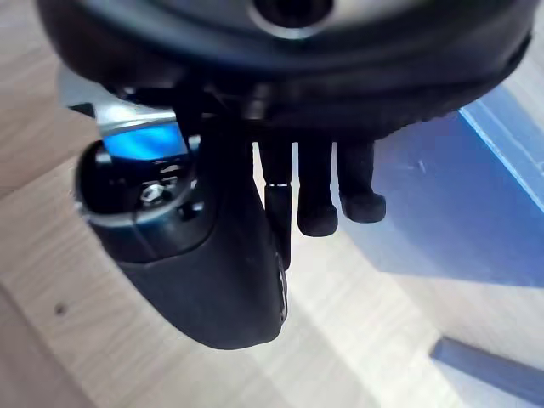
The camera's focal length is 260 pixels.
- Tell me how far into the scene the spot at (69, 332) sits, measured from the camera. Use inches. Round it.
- Approx. 12 in.
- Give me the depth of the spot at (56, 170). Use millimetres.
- Approx. 323 mm.
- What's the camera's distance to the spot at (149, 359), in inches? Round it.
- Approx. 12 in.
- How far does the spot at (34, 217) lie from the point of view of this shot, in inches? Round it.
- Approx. 12 in.
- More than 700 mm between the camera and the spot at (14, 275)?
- No.
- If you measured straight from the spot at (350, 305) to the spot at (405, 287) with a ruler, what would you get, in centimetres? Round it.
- Approx. 9 cm.
